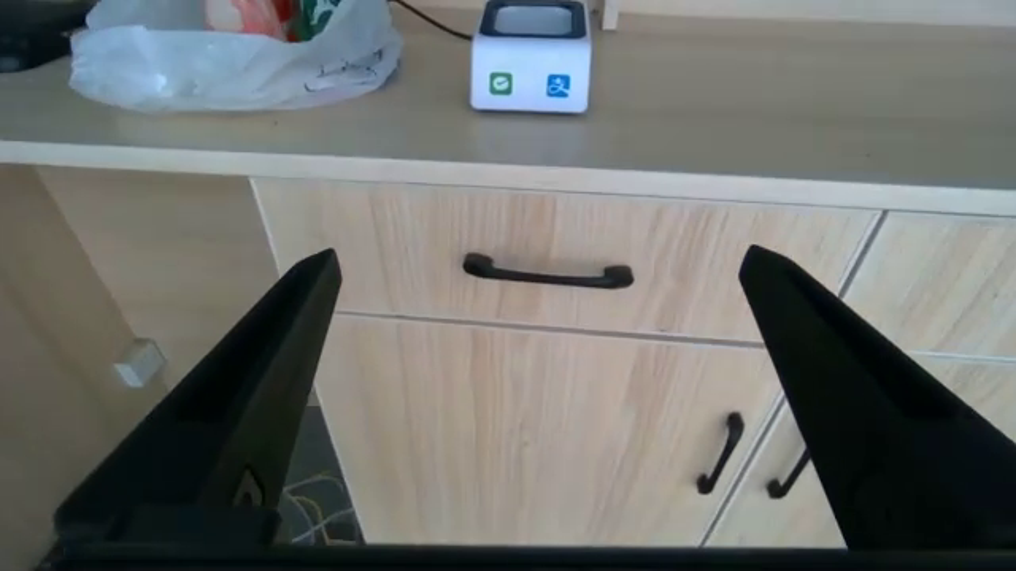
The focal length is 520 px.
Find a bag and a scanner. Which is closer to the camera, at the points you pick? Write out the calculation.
Bag: at (238, 64), depth ~ 34.1 cm
Scanner: at (532, 75), depth ~ 40.1 cm
Depths: 34.1 < 40.1
Closer: bag
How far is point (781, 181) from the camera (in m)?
0.349
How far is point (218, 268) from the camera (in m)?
1.017
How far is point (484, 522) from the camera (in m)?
0.662
